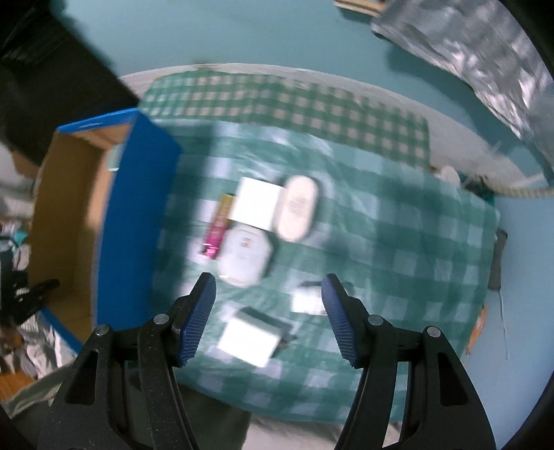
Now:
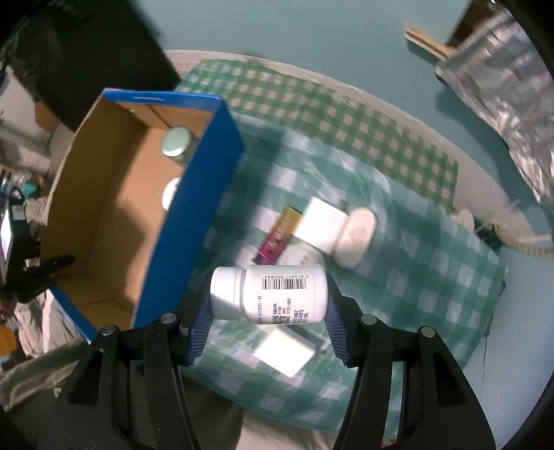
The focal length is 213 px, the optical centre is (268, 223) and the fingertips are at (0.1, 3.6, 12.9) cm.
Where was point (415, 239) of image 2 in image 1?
[372, 198]
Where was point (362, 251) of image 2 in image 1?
[307, 221]
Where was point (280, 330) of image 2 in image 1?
[238, 318]
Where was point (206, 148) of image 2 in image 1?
[133, 156]
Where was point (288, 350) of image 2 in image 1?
[253, 338]
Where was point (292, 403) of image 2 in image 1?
[278, 396]
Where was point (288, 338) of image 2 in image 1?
[249, 326]
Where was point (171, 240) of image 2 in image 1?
[116, 244]
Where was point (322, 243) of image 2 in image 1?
[260, 221]
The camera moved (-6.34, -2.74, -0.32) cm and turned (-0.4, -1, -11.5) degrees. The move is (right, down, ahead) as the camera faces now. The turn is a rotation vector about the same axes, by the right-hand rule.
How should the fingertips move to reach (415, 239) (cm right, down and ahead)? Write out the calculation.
Match in image 1: (372, 198)
Lens distortion: too large to triangulate
Estimated depth: about 24.0 cm
Right of the camera: about 20.0 cm
Down from the camera: about 2.1 cm
Offset = (right, down, depth) - fingertips = (20.0, 2.1, 24.0) - (0.1, 3.6, 12.9) = (19.9, -1.5, 11.1) cm
If I closed now, would that point be between the fingertips? no
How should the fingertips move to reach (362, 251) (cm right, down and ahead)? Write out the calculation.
Match in image 1: (307, 221)
Lens distortion: too large to triangulate
Estimated depth: about 22.3 cm
Right of the camera: about 10.6 cm
Down from the camera: about 3.1 cm
Offset = (right, down, depth) - fingertips = (10.6, 3.1, 22.3) - (0.1, 3.6, 12.9) = (10.5, -0.5, 9.4) cm
If I closed now, would that point be between the fingertips? no
